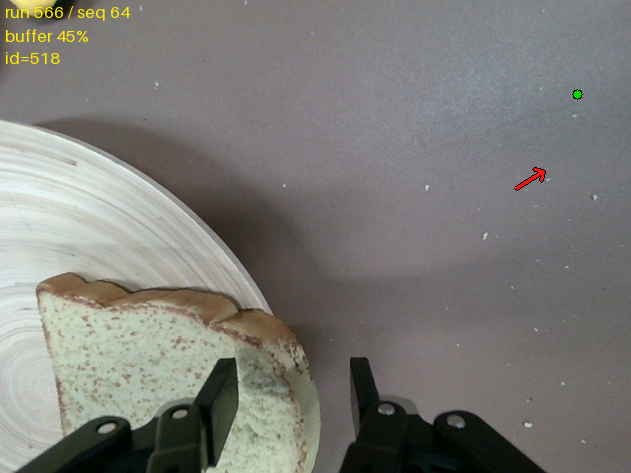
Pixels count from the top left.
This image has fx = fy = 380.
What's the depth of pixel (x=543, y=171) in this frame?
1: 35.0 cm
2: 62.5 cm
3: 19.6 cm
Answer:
3
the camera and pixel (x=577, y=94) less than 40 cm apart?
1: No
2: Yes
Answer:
2
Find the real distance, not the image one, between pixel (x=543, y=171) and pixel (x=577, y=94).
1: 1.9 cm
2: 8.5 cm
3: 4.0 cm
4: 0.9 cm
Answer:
3
